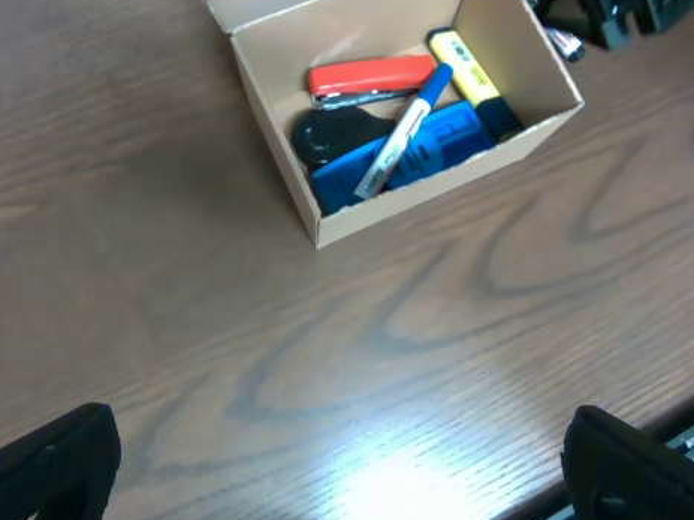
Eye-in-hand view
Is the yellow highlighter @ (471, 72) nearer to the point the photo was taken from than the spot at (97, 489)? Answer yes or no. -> no
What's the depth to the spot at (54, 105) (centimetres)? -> ~39.4cm
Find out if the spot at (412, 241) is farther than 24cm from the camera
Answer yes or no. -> yes
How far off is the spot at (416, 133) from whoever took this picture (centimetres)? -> ~37.9cm
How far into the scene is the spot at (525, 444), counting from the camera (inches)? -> ~14.6in
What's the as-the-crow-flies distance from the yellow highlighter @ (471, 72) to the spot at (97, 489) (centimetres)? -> ~38.9cm
